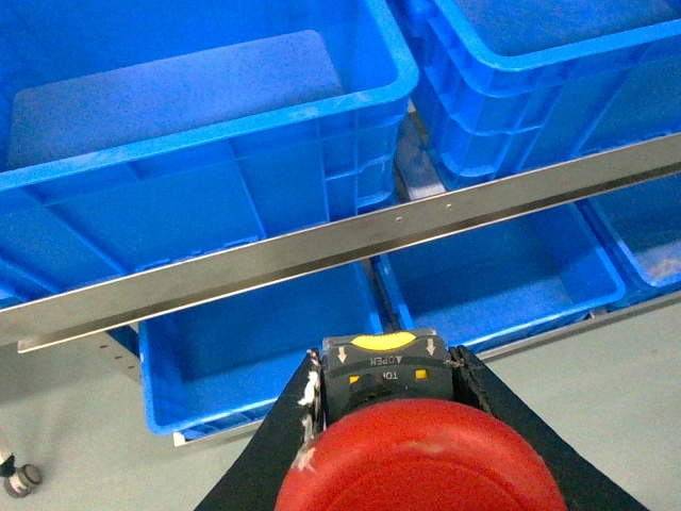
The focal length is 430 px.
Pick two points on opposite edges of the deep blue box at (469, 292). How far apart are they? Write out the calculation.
Real size ≈ 42.5 cm
Endpoints: (395, 313), (604, 255)
Size in the image = √((604 − 395)² + (313 − 255)²) = 217 px
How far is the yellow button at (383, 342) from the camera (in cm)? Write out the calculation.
Real size ≈ 1.2 cm
Endpoints: (356, 345), (414, 339)
Size in the image = √((414 − 356)² + (345 − 339)²) = 58 px
Distance = focal length × real size / size in the image = 430 × 1.2 / 58 = 8.9 cm
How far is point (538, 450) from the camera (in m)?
0.065
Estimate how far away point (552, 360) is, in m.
1.059
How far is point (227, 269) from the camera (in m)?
0.430
